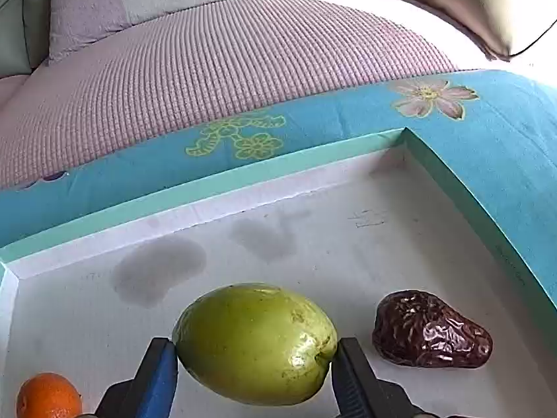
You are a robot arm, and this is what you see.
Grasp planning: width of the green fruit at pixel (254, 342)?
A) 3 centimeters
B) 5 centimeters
B
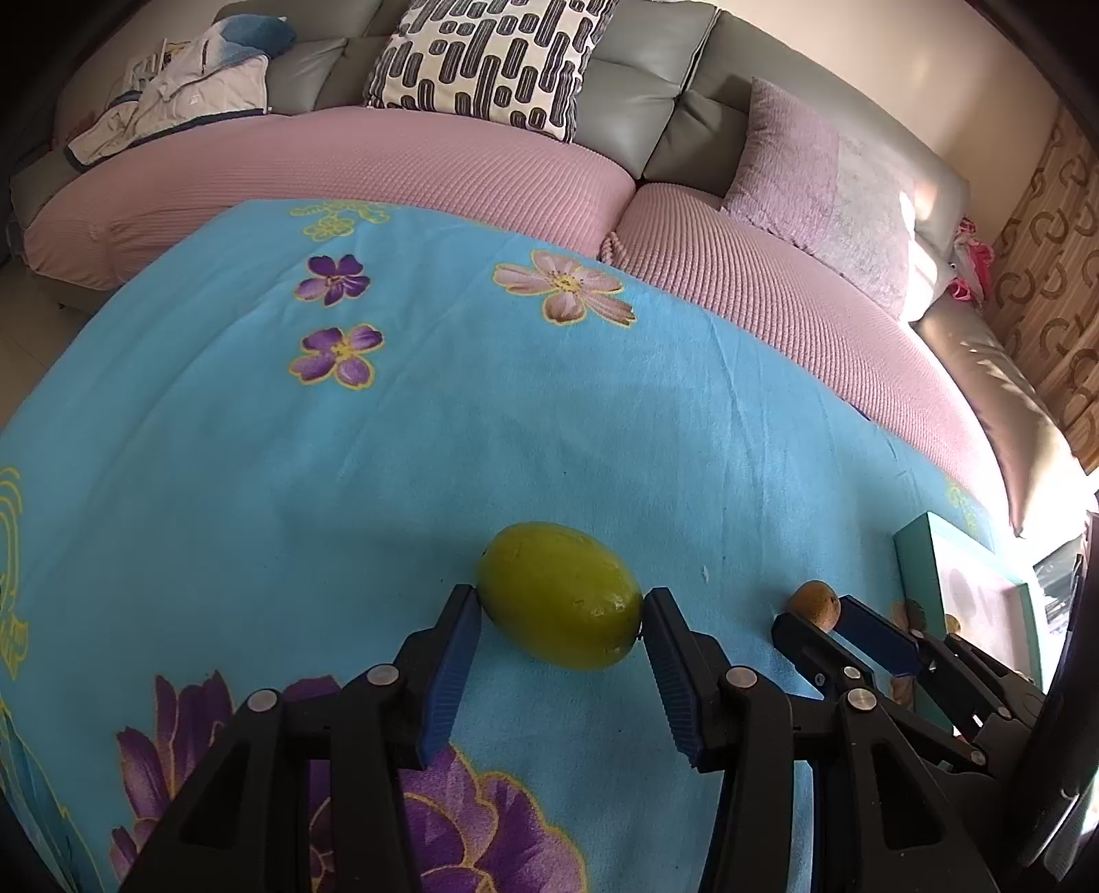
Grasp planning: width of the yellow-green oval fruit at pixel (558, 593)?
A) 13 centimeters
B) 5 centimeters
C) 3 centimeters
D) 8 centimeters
B
